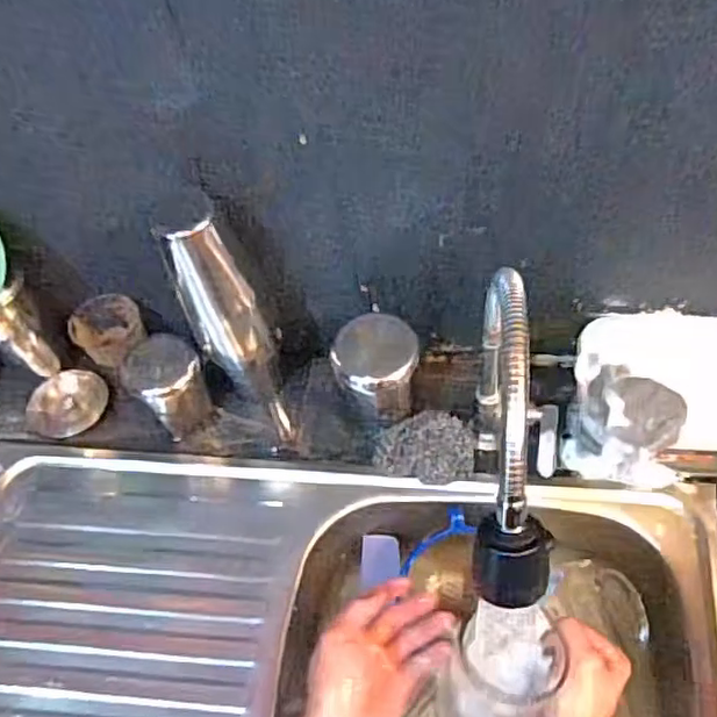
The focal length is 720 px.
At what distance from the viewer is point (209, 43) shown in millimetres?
572

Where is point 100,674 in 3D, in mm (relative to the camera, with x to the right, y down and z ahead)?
(-232, 288, 632)

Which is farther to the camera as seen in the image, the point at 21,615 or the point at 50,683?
the point at 21,615

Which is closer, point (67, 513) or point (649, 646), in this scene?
point (649, 646)

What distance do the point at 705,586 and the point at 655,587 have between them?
0.056 meters

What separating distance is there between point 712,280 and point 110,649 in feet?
2.171

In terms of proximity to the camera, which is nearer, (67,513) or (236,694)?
(236,694)

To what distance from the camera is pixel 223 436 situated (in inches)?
32.38

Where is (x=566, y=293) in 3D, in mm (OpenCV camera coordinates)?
(207, -60, 708)

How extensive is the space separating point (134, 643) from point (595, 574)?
0.455 m

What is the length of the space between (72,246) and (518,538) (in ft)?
1.778

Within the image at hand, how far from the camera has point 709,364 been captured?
667 mm

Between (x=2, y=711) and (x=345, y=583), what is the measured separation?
32.8cm

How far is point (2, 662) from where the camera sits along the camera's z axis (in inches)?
25.03

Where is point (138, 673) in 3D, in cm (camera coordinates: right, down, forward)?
(-19.9, 28.9, 63.5)

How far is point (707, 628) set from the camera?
593mm

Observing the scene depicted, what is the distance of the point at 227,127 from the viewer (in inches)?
24.07

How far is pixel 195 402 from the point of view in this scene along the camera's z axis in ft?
2.577

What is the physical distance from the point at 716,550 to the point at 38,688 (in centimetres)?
62.8

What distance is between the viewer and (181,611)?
2.281ft

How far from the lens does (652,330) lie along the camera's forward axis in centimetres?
69.6
